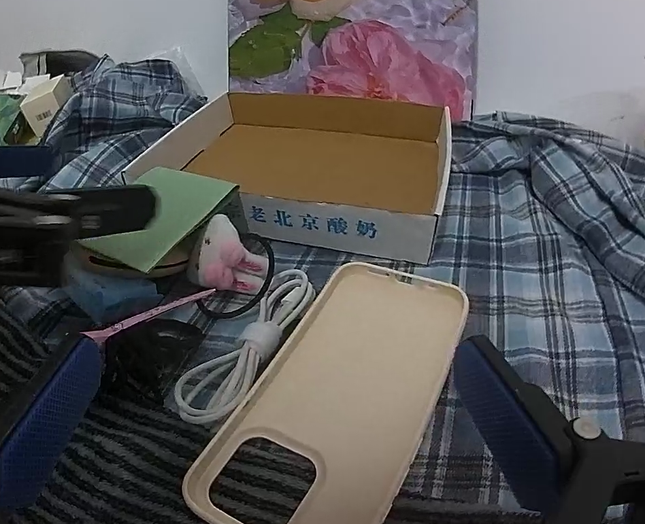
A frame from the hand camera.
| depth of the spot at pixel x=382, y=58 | 40 centimetres |
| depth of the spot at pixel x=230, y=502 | 14 centimetres |
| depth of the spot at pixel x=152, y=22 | 51 centimetres |
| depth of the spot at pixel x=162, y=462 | 15 centimetres |
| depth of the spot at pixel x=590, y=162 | 29 centimetres |
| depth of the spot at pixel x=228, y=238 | 24 centimetres |
